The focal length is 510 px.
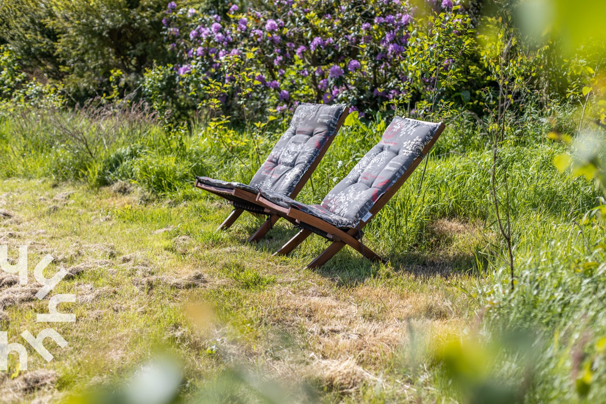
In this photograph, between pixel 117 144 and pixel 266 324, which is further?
pixel 117 144

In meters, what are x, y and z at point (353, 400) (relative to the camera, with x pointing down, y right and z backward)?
(0.82, 0.21, -2.11)

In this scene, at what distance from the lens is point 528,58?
4.56 meters

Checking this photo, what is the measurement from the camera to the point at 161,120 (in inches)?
299

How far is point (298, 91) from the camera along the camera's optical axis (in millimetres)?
6840

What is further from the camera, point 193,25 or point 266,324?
point 193,25

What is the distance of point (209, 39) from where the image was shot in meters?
7.47

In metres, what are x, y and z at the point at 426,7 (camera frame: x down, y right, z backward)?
(-2.00, 1.27, -5.26)

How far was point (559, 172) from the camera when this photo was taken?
426cm

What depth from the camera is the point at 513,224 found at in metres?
3.63

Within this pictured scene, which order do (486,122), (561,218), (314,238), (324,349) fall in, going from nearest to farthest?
(324,349) → (561,218) → (314,238) → (486,122)

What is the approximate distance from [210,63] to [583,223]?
6.27 m

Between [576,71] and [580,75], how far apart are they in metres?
1.74

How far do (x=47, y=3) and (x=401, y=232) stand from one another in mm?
11105

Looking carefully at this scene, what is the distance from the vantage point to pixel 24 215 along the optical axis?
495 cm

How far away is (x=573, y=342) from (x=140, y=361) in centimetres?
176

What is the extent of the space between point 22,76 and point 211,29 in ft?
14.6

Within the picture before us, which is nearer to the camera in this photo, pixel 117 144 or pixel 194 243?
pixel 194 243

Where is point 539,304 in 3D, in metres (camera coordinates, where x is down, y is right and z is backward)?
(0.42, 0.98, -2.11)

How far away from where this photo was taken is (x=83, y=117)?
7.28 metres

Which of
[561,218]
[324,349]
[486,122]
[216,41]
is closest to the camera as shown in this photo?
[324,349]

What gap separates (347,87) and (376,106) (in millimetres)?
607

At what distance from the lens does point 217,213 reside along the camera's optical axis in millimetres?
4930
